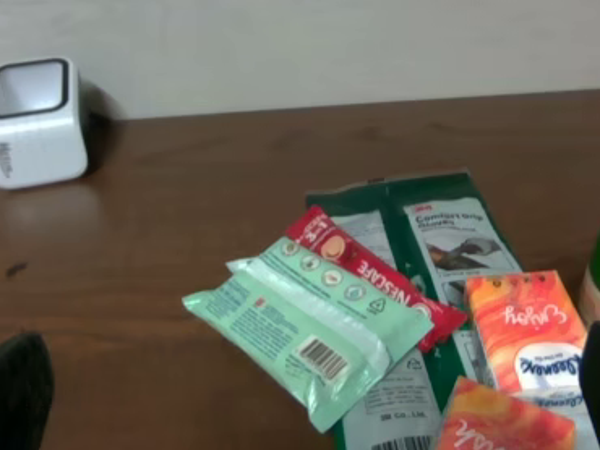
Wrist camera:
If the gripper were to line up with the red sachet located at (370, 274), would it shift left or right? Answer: Right.
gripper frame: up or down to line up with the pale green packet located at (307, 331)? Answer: Down.
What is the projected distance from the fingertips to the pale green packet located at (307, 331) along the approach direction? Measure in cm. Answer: 15.8 cm.
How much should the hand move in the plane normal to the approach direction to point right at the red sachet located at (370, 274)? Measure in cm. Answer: Right by 3.9 cm / down by 12.1 cm.
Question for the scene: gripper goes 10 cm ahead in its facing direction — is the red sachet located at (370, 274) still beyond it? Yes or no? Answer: Yes.
